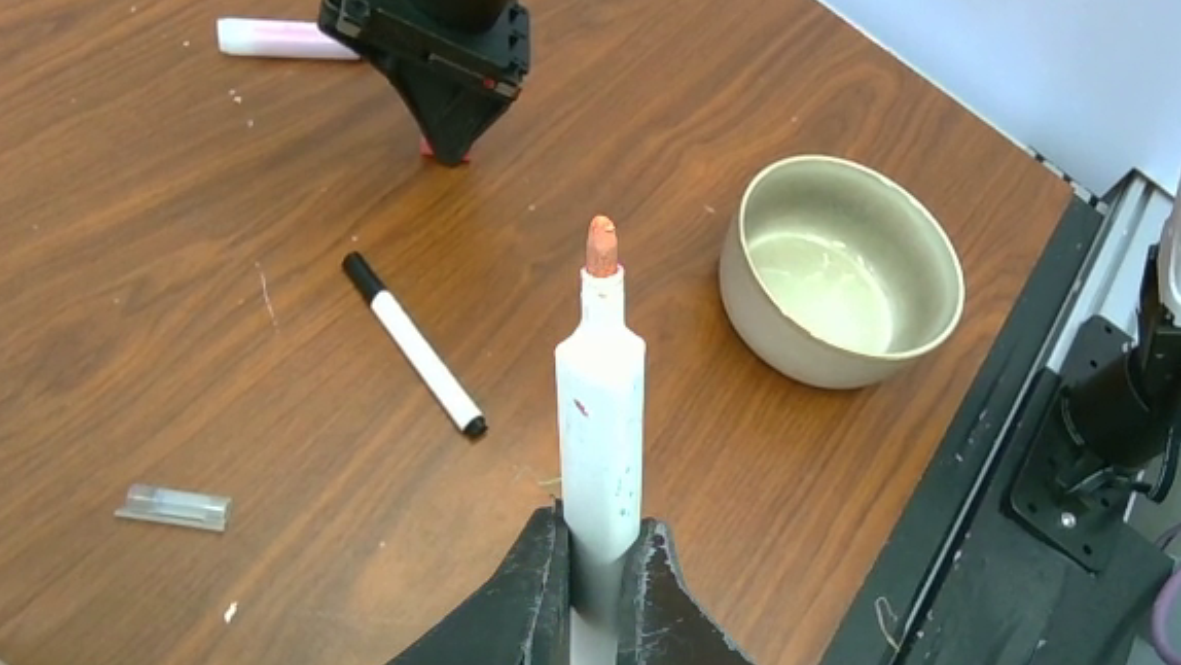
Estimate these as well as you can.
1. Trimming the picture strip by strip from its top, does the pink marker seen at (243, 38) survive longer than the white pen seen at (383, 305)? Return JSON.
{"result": "no"}
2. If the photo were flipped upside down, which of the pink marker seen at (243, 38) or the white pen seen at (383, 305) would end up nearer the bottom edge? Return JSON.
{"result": "the pink marker"}
